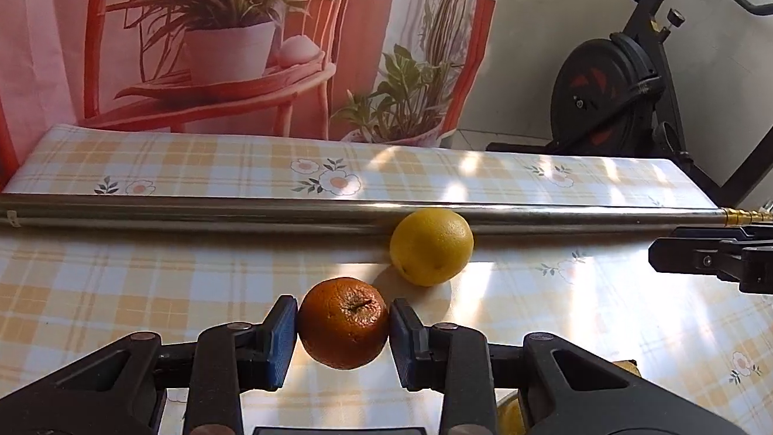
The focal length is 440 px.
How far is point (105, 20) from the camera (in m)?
0.422
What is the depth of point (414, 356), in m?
0.101
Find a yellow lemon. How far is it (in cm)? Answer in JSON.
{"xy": [431, 244], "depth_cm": 28.7}
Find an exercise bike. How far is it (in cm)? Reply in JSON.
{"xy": [613, 101], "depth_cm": 110.6}
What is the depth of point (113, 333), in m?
0.241
